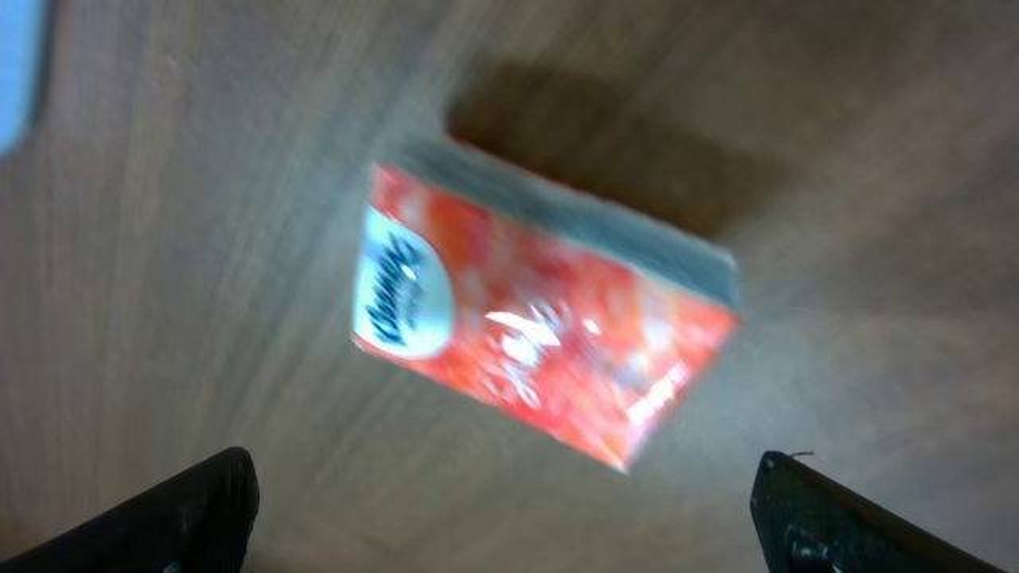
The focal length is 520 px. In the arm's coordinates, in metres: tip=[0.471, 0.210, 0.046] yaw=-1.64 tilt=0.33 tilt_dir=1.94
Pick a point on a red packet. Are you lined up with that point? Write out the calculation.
Red packet: at (538, 296)
Going straight down, the gripper lands at: (534, 394)
Offset right in the image ≈ -0.001 m
Offset up in the image ≈ 0.025 m
Image right, in the arm's axes = (cos(yaw), sin(yaw)) = (cos(-1.64), sin(-1.64)) = (-0.069, -0.998)
Image up, in the arm's axes = (-sin(yaw), cos(yaw)) = (0.998, -0.069)
Move = offset right · image right + offset up · image up = -0.001 · (-0.069, -0.998) + 0.025 · (0.998, -0.069) = (0.025, -0.001) m
New position = tip + move = (0.471, 0.210) + (0.025, -0.001) = (0.496, 0.209) m
Distance to move = √(0.025² + (-0.001)²) = 0.025 m
Lined up (within 0.02 m)? 0.025 ≥ 0.02, so no
